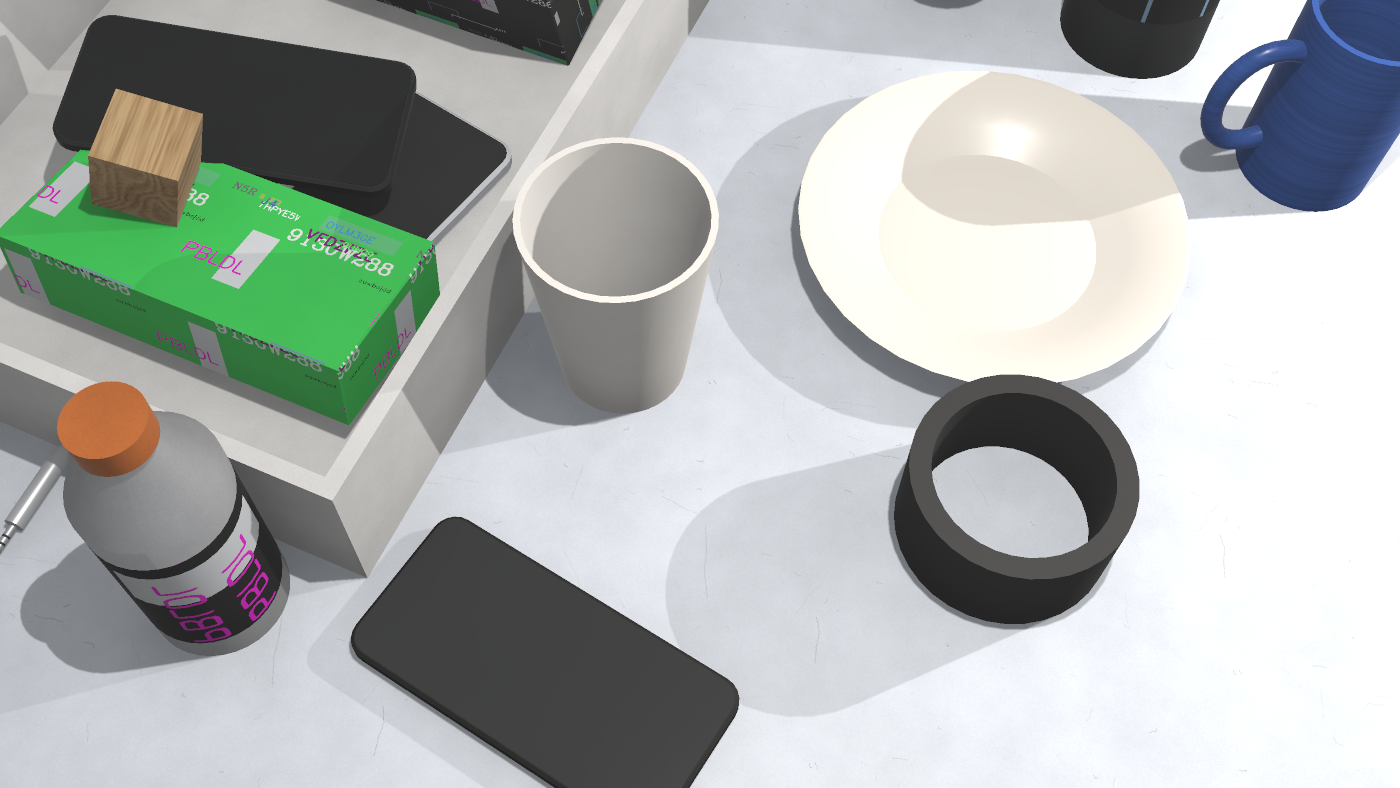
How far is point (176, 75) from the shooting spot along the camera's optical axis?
2.286 ft

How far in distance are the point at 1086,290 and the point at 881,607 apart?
19.3 centimetres

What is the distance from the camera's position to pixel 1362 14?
700 millimetres

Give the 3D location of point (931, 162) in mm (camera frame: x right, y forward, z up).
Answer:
(117, 739, 117)

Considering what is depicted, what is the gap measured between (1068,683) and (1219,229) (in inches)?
10.08

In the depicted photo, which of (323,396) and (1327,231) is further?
(1327,231)

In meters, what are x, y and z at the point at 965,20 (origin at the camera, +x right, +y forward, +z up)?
(0.144, 0.794, 0.202)

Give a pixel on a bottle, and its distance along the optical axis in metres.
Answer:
[170, 520], 0.515 metres

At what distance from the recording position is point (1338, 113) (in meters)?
0.67

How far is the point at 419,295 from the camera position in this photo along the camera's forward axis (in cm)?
66.3

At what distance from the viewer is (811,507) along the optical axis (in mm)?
645

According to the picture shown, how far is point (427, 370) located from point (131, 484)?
0.450 feet

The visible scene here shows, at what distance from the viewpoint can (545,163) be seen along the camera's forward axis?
601 millimetres

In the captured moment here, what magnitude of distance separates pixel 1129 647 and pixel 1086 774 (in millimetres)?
59

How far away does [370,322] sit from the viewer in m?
0.63

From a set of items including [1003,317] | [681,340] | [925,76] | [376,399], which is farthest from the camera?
[925,76]

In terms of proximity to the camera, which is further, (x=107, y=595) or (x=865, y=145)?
(x=865, y=145)

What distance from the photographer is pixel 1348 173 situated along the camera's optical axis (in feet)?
2.32

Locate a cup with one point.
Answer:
(617,248)
